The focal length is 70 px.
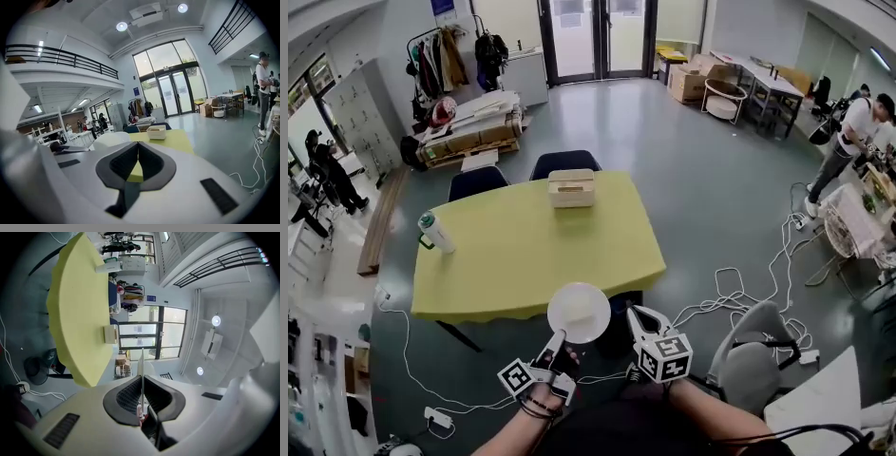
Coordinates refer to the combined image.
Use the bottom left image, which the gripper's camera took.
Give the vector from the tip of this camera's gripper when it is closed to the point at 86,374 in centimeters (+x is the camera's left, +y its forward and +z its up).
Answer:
(37.4, 23.8, -15.2)

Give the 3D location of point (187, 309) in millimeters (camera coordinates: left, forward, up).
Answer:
(-2924, 3365, 2156)

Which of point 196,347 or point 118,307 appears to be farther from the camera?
point 196,347

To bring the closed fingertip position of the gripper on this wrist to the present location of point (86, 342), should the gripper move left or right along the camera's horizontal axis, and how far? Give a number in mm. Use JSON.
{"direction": "left", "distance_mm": 385}

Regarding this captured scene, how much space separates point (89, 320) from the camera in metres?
0.411

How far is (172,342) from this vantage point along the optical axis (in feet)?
14.354

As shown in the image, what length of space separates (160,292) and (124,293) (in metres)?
1.851

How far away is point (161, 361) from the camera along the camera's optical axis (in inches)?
174.65

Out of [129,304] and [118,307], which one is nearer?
[118,307]

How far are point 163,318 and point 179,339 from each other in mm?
2001

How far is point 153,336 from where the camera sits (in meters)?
4.073

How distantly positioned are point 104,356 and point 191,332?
15.922 ft

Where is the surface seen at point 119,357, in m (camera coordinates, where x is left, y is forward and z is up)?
(1.122, 3.457, -0.751)

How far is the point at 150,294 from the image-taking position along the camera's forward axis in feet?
9.488

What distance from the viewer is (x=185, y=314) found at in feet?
12.172

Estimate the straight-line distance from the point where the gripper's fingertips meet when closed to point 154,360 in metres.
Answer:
4.676

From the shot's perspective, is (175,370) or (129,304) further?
(175,370)

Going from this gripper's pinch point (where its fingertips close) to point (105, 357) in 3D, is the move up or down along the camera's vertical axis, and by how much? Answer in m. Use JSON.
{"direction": "down", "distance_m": 0.107}

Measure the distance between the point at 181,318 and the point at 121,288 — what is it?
3.841 m

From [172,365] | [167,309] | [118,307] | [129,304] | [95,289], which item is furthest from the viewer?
[172,365]

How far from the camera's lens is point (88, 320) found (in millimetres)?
404

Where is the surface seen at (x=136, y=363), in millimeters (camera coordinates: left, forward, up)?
(296, 4250, -1319)

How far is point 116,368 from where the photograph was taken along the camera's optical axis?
3069 mm

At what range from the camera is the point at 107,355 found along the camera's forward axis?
2.406 feet

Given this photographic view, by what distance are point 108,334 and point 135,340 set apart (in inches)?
133.50

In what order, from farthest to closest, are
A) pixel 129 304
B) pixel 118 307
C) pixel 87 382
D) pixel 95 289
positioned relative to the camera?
1. pixel 129 304
2. pixel 118 307
3. pixel 95 289
4. pixel 87 382

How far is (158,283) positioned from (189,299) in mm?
2214
